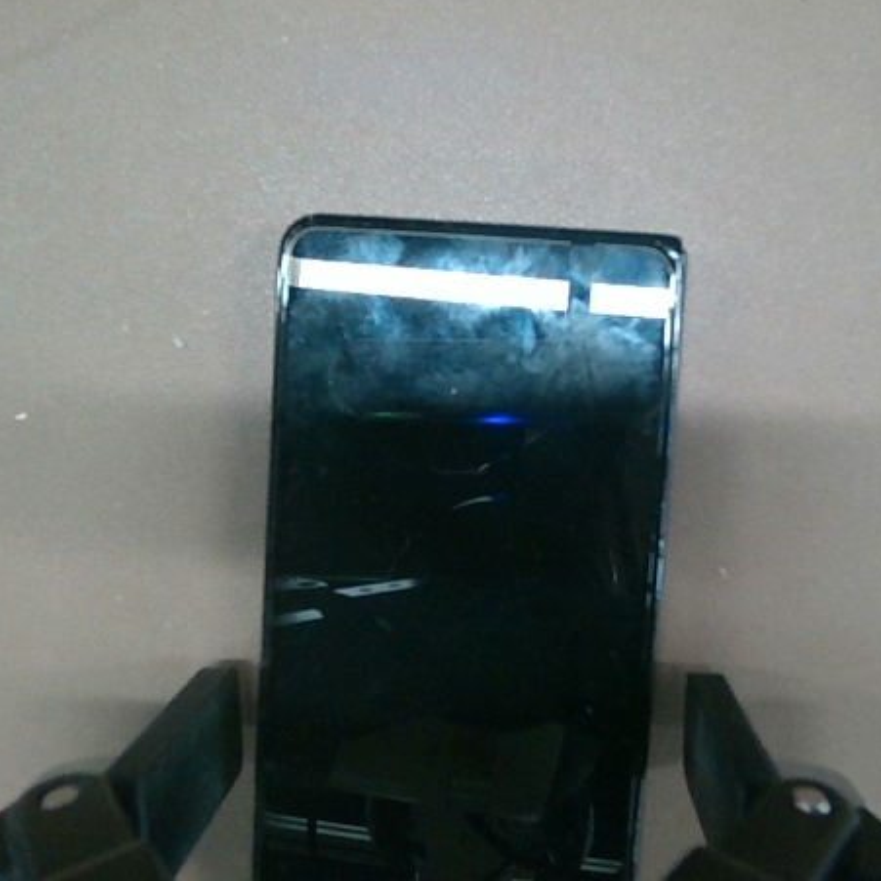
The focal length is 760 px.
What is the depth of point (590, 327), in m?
0.13
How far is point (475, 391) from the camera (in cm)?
13.2
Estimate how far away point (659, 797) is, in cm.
14.7
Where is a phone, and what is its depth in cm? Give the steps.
Pixel: (471, 569)
Opposite edges: (266, 546), (661, 563)
Apparent span = √((661 - 266)² + (563 - 546)²) = 395 px
True span ≈ 7.1 cm
Distance = focal length × true span / apparent span = 760 × 7.1 / 395 = 13.7 cm
